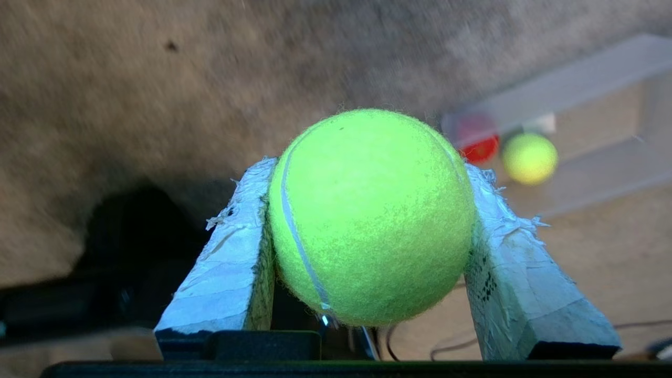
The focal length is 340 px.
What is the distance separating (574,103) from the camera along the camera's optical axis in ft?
1.15

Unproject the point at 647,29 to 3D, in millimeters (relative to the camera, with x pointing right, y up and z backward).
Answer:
(346, 181, -378)

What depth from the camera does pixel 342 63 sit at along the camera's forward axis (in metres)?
0.40

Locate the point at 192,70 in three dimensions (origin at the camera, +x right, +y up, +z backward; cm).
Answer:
(-17.1, 14.1, -39.6)

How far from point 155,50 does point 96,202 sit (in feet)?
0.95

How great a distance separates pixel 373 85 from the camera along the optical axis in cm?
41.4

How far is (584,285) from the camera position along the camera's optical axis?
29.00 inches

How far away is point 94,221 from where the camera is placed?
434 millimetres

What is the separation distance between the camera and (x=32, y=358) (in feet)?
1.05

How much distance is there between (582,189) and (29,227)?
2.825 ft

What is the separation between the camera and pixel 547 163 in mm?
422

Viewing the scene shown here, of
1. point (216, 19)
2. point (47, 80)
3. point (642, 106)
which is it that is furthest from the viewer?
point (642, 106)

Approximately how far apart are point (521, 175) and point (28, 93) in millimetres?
622

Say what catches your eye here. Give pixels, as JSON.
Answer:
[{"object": "fuzzy yellow-green tennis ball", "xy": [370, 214]}]

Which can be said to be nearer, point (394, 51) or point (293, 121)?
point (394, 51)

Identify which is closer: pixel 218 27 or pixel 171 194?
pixel 218 27

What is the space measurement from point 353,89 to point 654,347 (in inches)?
48.28

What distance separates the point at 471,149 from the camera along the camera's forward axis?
0.41 metres
